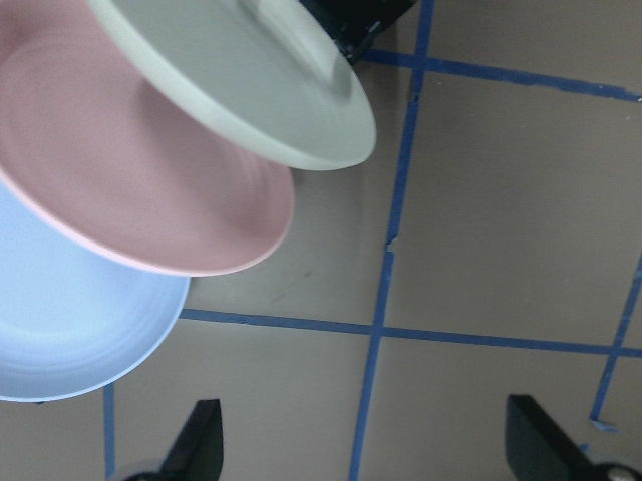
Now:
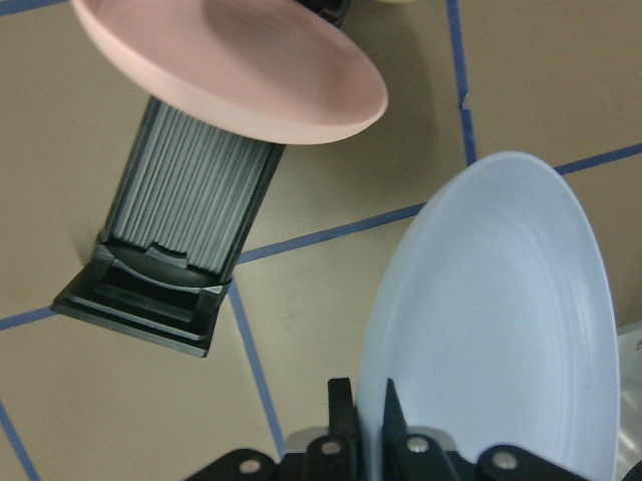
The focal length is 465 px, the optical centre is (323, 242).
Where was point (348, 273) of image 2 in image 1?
[225, 361]
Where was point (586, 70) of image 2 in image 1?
[516, 256]
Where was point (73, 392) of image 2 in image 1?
out of view
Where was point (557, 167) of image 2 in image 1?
[460, 334]
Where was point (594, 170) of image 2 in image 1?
[495, 348]
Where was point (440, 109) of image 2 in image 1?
[366, 243]
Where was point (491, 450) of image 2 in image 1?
on the gripper
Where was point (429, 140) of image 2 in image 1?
[346, 267]
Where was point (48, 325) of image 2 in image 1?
out of view
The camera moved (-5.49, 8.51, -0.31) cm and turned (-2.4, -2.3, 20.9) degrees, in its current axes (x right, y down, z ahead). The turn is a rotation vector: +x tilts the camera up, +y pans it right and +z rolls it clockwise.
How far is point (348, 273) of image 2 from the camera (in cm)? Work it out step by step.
Same point in image 1: (225, 361)
Lens distortion: small
Without the rotation = (225, 361) rotated by (2.4, 2.3, -20.9) degrees = (289, 363)
Parallax in y = 363 − 273 = 90 px
Pixels from centre = 363 − 242 = 121 px
Depth = (focal length × move down − pixels from centre × move ahead) / parallax = (465 × 8.51 − 121 × (-0.31)) / 90 = (3957.15 − (-37.51)) / 90 = 3994.66 / 90 = 44.4 cm
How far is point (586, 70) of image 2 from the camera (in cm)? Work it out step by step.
Same point in image 1: (516, 256)
Lens distortion: small
Without the rotation = (516, 256) rotated by (2.4, 2.3, -20.9) degrees = (527, 162)
Parallax in y = 162 − 70 = 92 px
Pixels from centre = 162 − 242 = -80 px
Depth = (focal length × move down − pixels from centre × move ahead) / parallax = (465 × 8.51 − (-80) × (-0.31)) / 92 = (3957.15 − 24.8) / 92 = 3932.35 / 92 = 42.7 cm
